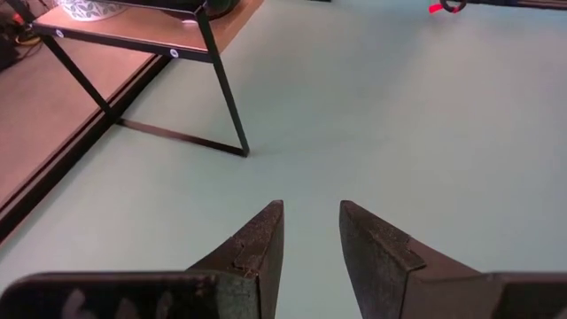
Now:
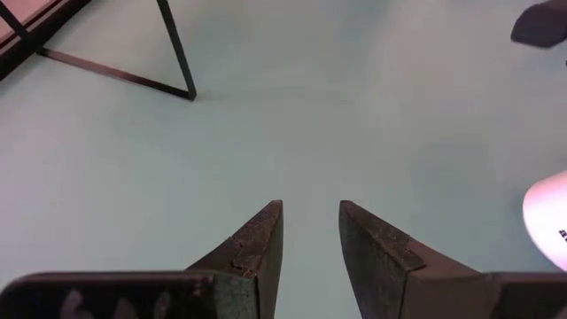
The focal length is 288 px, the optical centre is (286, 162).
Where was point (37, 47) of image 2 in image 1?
[117, 118]
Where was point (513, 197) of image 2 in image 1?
out of view
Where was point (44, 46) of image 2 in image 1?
[122, 117]
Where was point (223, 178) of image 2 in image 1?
hidden
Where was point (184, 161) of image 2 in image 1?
[242, 217]
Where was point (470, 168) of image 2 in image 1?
[541, 215]
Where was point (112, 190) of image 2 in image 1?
[179, 246]
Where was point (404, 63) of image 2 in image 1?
[450, 107]
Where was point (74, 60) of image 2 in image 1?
[145, 127]
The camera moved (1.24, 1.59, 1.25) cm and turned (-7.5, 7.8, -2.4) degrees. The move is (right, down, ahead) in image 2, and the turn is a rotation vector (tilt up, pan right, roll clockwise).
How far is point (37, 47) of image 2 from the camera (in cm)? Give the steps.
In image 1: (117, 118)
Lens distortion: small
Corrected for the turn = (117, 118) rotated by (7.5, -7.8, 2.4) degrees = (56, 63)
Parallax in x = 56 - 37 = 19 px
Pixels from centre = 56 - 286 = -230 px
Depth = (focal length * move right - pixels from centre * move ahead) / parallax = (288 * 1.24 - (-230) * 1.25) / 19 = (357.12 - (-287.5)) / 19 = 644.62 / 19 = 33.9 cm
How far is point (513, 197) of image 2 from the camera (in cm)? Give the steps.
In image 1: out of view, so can't triangulate
Estimated depth ≈ 29.0 cm
